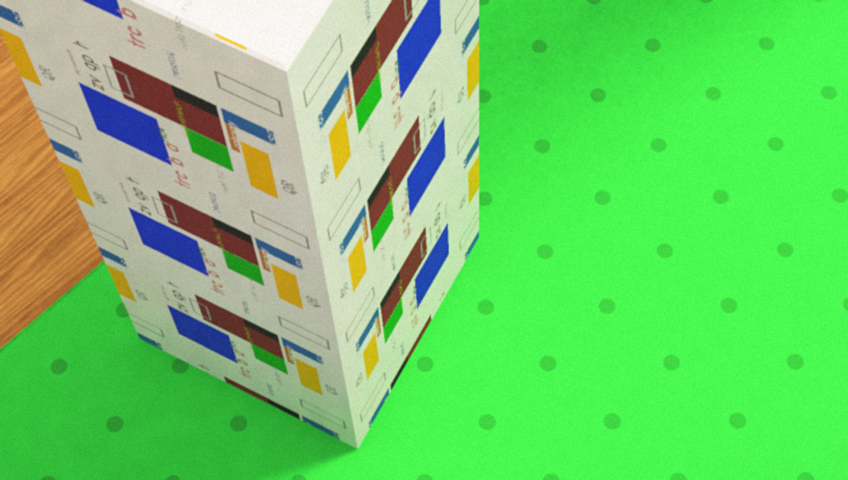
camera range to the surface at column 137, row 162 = 39.8cm.
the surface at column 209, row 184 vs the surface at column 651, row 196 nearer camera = The surface at column 209, row 184.
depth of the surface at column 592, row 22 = 56.8cm.
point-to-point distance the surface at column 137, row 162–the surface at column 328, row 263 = 4.8cm.
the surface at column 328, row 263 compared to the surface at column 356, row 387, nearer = The surface at column 328, row 263.
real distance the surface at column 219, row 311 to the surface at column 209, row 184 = 8.2cm.
